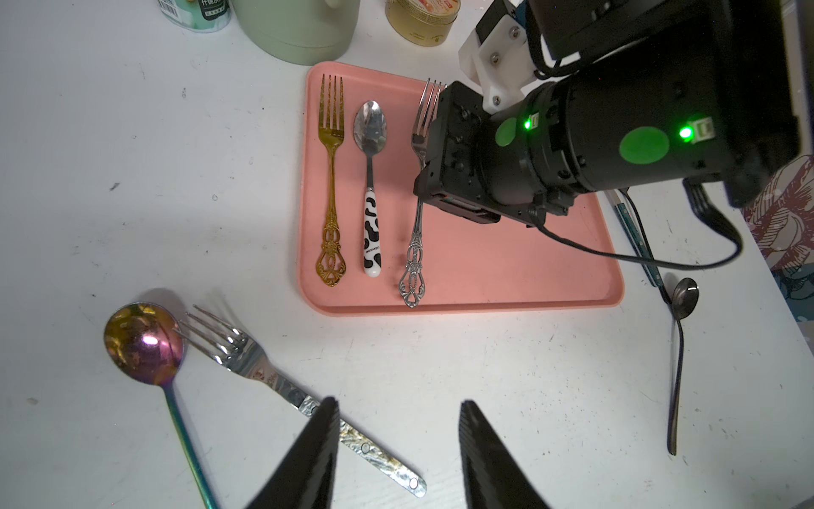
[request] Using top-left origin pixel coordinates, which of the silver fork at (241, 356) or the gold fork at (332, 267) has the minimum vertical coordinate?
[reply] The gold fork.
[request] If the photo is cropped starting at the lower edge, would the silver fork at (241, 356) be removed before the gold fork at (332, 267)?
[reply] Yes.
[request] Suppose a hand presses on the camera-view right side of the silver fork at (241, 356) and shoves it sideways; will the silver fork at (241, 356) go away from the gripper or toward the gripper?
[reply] Away from the gripper.
